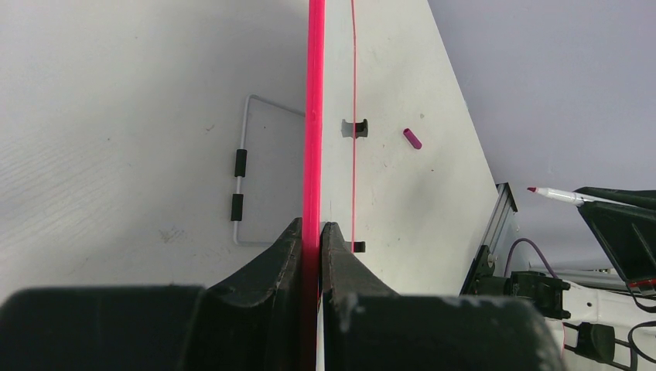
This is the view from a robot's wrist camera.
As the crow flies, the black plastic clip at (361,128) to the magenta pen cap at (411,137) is 138 mm.
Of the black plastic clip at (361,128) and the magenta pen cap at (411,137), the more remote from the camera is the magenta pen cap.
